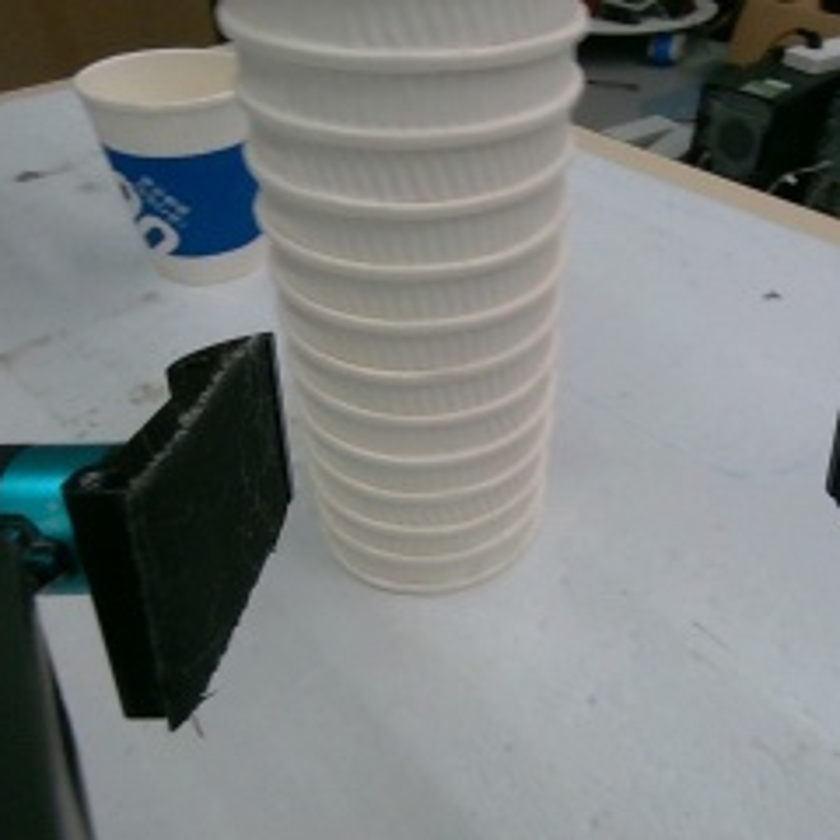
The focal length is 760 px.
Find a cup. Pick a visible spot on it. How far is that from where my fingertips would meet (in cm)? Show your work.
Where the fingertips would meet: pixel (559, 463), depth ≈ 11.2 cm
Cup: pixel (162, 78), depth ≈ 37.2 cm
Forward = object depth − fingertip depth = 37.2 − 11.2 = 26.0 cm
Right of the fingertips ≈ -17.5 cm
Down from the fingertips ≈ -17.4 cm
Total distance = √(forward² + right² + down²) = √(26.0² + (-17.5)² + (-17.4)²) = 35.8 cm
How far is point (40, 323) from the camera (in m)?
0.35
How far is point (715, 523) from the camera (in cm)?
27.0
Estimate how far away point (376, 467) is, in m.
0.21
